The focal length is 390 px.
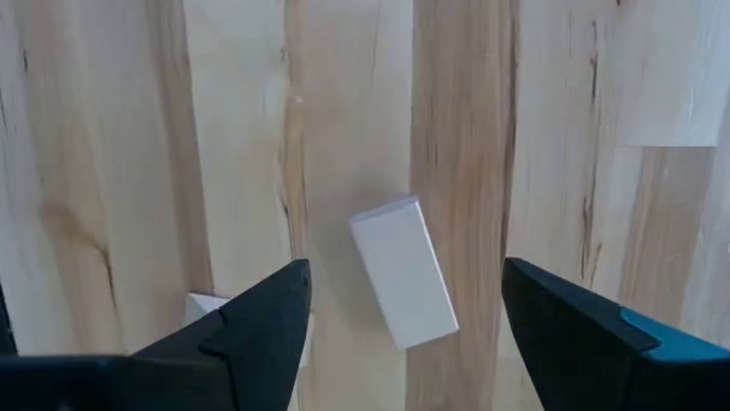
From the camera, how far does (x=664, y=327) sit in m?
0.066

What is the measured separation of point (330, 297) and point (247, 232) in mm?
46

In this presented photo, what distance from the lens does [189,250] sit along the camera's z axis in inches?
6.64

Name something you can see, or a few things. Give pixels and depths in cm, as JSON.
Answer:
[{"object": "pale block", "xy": [401, 289], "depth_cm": 16.3}]

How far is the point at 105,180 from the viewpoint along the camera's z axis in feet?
0.529

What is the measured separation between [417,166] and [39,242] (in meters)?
0.164

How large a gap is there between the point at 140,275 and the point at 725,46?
26.1 centimetres

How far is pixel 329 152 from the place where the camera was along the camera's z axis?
160 mm

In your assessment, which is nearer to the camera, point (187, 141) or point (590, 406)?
point (590, 406)

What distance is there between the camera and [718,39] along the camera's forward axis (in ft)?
0.501

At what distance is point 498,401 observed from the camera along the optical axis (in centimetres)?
18.8

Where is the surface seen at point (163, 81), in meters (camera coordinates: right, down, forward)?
(-0.079, -0.048, 0.153)

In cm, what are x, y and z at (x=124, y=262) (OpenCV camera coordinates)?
(-10.4, 2.4, 16.9)

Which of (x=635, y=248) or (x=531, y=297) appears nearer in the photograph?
(x=531, y=297)

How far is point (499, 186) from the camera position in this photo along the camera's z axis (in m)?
0.165

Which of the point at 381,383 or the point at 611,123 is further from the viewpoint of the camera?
the point at 381,383

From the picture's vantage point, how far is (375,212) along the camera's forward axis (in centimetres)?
16.2

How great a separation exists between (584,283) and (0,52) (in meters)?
0.257
